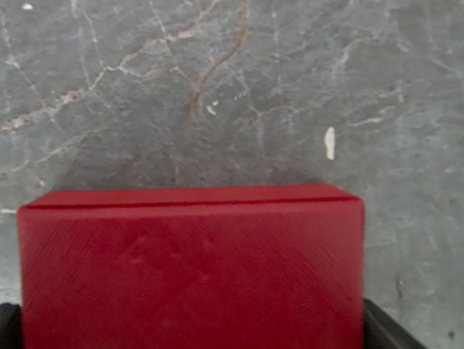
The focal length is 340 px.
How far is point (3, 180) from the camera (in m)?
0.10
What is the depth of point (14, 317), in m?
0.09
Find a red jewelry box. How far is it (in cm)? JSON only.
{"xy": [192, 295], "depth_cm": 7.8}
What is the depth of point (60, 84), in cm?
10.1
